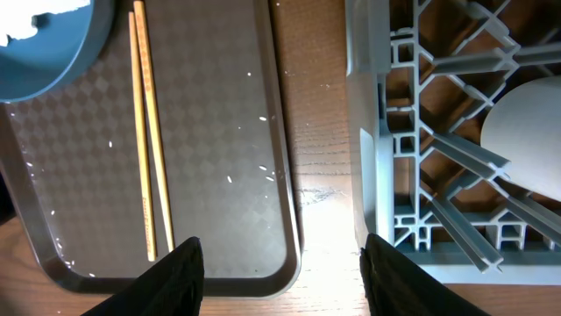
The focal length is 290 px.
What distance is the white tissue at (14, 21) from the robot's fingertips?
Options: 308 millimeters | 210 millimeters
308 millimeters
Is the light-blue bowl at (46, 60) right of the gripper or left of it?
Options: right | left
left
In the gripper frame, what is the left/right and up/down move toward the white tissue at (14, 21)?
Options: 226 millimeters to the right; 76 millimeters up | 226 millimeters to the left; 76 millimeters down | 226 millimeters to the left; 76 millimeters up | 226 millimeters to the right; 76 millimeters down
226 millimeters to the left; 76 millimeters up
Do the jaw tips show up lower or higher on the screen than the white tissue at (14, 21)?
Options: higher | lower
lower
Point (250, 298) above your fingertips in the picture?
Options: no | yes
no
